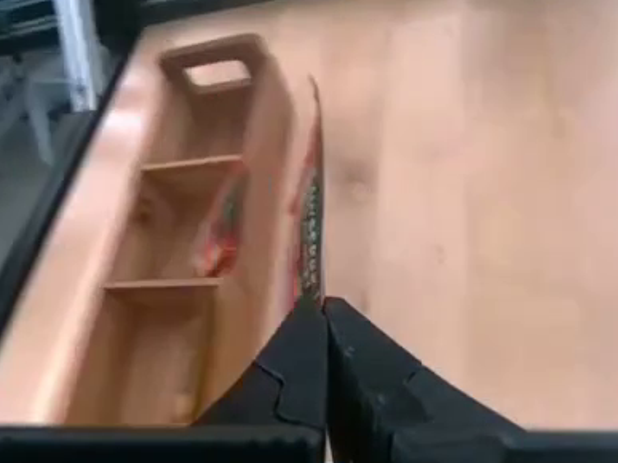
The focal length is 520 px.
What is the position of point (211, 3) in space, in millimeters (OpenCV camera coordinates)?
(-87, -202, 460)

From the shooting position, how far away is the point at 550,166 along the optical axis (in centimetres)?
28.5

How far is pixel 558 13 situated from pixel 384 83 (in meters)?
0.12

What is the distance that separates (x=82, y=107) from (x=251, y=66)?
19.1 cm

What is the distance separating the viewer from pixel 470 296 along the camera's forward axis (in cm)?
25.6

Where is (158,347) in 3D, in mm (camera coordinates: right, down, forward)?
(-80, 62, 270)

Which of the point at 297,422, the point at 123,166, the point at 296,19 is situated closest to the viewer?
the point at 297,422

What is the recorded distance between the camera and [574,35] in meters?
0.33

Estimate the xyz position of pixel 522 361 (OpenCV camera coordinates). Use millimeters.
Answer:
(93, 57, 233)

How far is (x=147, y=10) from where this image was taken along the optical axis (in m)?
0.47

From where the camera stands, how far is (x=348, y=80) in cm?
36.6

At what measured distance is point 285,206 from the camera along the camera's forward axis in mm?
317

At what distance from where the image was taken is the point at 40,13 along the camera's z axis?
20.53 inches

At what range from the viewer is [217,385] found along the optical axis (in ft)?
0.70

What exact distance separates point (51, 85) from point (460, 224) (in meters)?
2.02

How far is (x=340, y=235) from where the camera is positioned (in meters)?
0.29

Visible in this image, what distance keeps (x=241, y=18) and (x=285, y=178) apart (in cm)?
19.7

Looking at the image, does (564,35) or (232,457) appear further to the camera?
(564,35)

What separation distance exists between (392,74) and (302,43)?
0.09m

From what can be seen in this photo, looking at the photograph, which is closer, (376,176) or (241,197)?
(241,197)

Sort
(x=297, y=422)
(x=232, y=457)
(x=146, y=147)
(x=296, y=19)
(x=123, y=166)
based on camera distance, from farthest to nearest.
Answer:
(x=296, y=19)
(x=123, y=166)
(x=146, y=147)
(x=297, y=422)
(x=232, y=457)

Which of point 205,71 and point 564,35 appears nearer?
point 564,35

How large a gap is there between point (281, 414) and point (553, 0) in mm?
377
